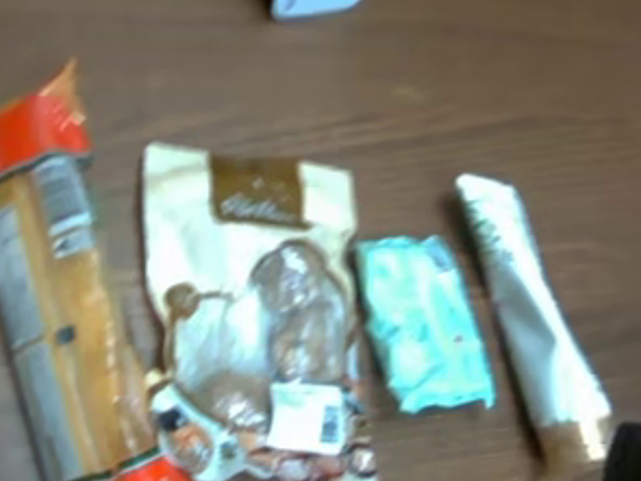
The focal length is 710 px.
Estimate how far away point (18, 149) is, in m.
0.413
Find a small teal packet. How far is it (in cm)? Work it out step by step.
Pixel: (424, 329)
Endpoints: (398, 239), (444, 404)
Size in pixels = sqrt((444 - 398)^2 + (404 - 239)^2) = 171 px
True size: about 11.5 cm
Depth = focal length * true size / size in pixels = 710 * 11.5 / 171 = 47.7 cm
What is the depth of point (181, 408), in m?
0.405
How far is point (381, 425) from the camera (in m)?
0.463
